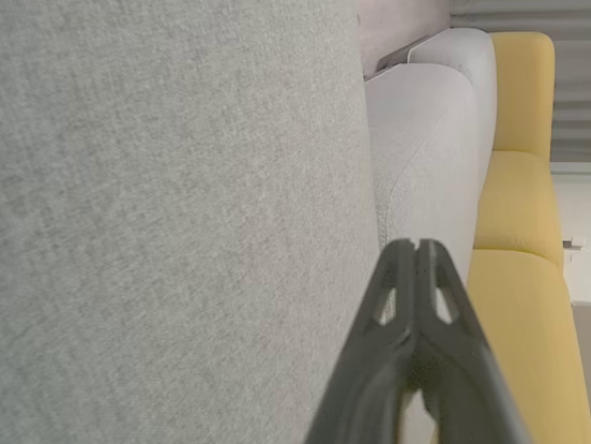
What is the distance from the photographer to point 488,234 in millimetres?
1758

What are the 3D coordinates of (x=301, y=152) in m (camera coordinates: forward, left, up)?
(0.258, -0.004, 0.033)

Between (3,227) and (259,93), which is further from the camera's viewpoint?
(259,93)

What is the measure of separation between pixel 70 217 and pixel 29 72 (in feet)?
0.11

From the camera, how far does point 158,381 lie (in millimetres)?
173

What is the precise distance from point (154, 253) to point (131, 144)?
0.03 metres

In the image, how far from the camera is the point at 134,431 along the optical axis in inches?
6.49

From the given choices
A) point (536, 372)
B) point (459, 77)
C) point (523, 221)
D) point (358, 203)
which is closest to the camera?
point (358, 203)

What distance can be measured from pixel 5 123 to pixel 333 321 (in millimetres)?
209

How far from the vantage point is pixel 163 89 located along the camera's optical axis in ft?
0.56

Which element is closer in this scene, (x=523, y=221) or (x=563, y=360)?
(x=563, y=360)

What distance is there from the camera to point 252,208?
0.22 m

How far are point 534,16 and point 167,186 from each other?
11.282ft

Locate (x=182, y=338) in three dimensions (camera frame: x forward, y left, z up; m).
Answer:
(0.182, 0.035, -0.038)

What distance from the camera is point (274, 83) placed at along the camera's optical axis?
9.13 inches

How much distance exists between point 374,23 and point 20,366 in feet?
5.53

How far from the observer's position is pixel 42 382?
138mm

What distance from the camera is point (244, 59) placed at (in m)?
0.21

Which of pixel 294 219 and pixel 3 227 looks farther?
pixel 294 219

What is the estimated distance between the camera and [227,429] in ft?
0.68

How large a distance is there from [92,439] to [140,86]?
9.7 cm

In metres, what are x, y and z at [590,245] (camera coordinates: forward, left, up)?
(2.191, -1.341, -0.109)

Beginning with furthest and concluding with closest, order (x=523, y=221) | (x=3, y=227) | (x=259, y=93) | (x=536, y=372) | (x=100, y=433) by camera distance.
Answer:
1. (x=523, y=221)
2. (x=536, y=372)
3. (x=259, y=93)
4. (x=100, y=433)
5. (x=3, y=227)
